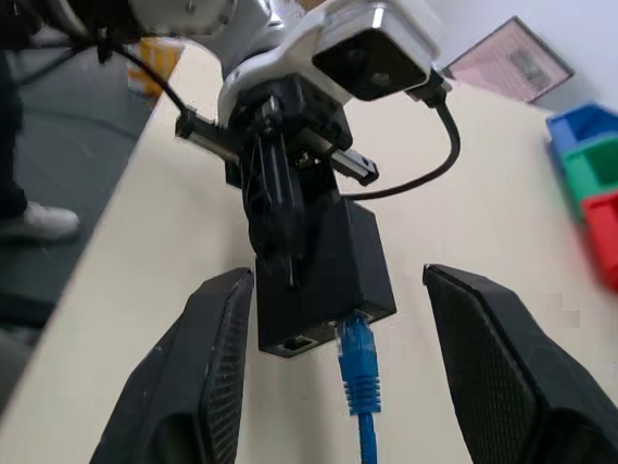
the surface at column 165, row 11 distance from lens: 22.8 cm
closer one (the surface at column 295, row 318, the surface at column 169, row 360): the surface at column 169, row 360
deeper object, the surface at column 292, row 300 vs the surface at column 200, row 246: the surface at column 200, row 246
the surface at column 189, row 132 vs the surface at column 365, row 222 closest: the surface at column 365, row 222
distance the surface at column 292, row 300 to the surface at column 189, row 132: 9.3 cm
